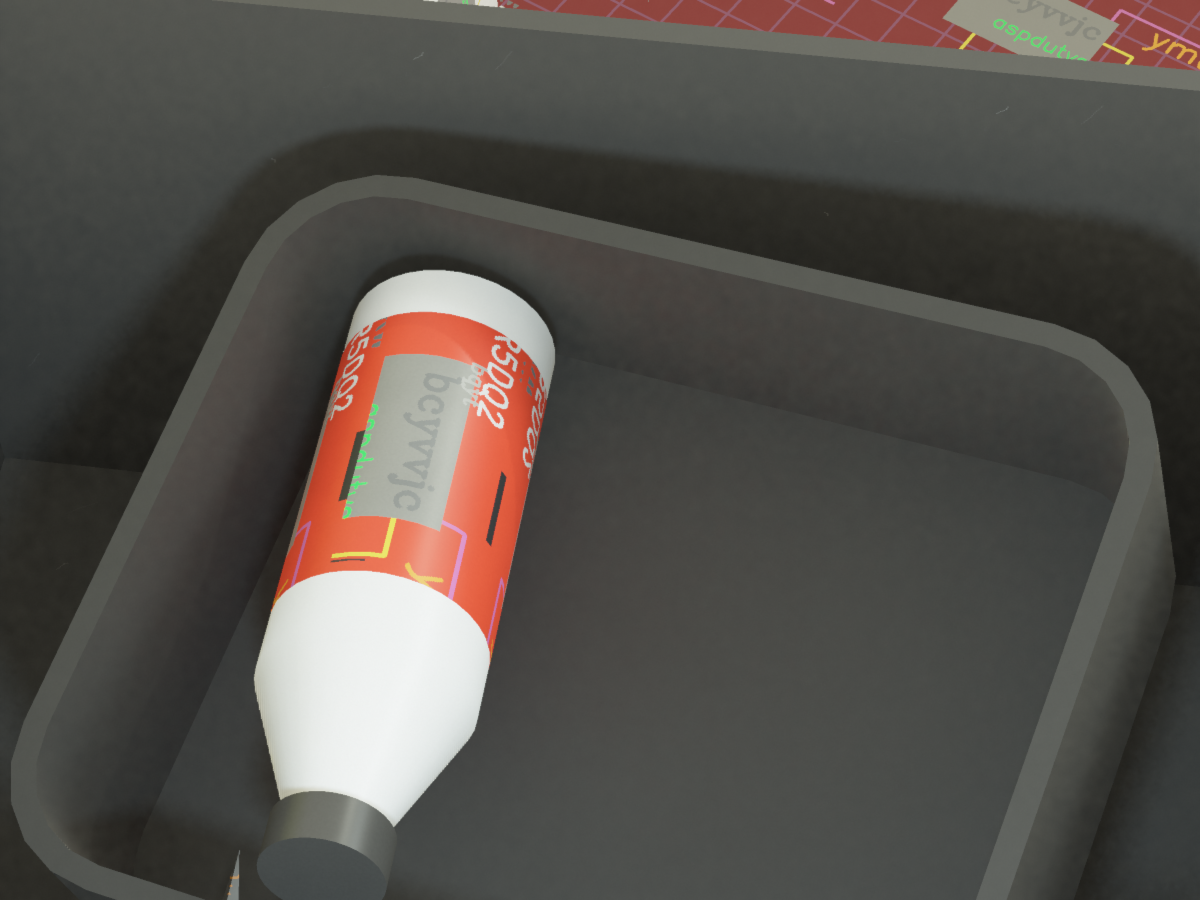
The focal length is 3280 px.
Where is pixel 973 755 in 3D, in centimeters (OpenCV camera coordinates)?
(9.1, 7.5, 80.0)

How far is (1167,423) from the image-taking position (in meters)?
0.927

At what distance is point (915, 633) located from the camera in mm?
819

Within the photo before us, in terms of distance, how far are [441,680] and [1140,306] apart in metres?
0.241

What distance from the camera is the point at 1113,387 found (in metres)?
0.761

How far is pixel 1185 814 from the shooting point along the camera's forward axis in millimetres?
943

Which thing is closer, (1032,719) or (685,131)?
(1032,719)

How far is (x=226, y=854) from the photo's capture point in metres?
0.830

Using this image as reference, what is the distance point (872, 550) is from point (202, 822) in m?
0.184

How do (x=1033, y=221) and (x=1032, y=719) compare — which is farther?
(x=1033, y=221)

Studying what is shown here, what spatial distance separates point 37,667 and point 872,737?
0.966ft

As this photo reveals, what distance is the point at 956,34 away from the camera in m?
2.379

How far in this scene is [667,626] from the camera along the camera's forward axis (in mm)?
834

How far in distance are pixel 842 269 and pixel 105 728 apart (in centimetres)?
23.8

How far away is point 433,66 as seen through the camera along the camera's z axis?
85.3 cm

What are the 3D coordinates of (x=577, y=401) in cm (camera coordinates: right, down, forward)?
(-0.6, -1.3, 87.1)

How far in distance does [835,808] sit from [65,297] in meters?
0.296

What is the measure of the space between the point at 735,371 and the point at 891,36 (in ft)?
5.147

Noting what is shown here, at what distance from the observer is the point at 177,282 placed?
37.17 inches

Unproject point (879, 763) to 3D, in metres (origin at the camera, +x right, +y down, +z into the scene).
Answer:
(0.069, 0.077, 0.804)
